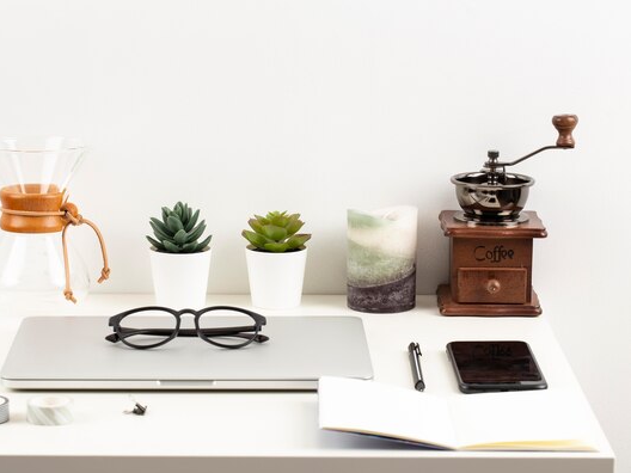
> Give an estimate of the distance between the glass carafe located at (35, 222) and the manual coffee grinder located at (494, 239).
44 cm
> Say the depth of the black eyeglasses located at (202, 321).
159 cm
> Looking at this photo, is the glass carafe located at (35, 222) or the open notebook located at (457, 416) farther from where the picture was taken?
the glass carafe
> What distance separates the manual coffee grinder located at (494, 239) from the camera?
162 cm
